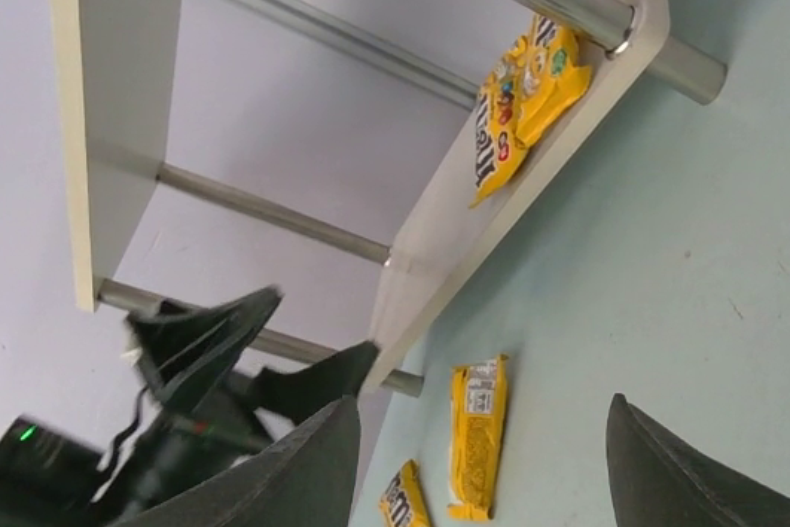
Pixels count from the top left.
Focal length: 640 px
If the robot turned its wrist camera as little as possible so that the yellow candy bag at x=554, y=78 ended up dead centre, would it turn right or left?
Right.
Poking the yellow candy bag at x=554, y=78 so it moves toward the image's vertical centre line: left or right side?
Right.
